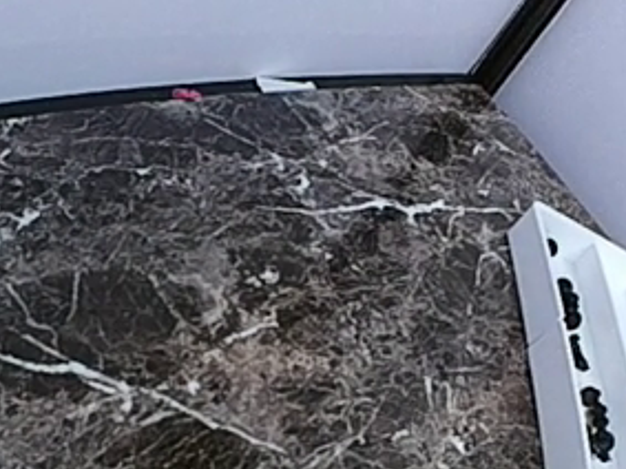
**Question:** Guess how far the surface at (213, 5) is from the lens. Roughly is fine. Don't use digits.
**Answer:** fifty-seven centimetres

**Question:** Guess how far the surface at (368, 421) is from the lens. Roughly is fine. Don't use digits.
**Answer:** forty-five centimetres

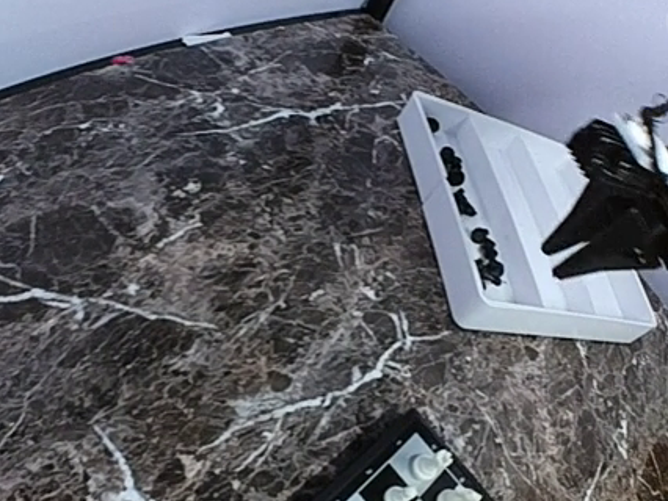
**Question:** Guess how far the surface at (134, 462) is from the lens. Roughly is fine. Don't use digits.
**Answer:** twenty-eight centimetres

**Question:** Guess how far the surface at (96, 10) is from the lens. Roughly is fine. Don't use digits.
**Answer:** forty-four centimetres

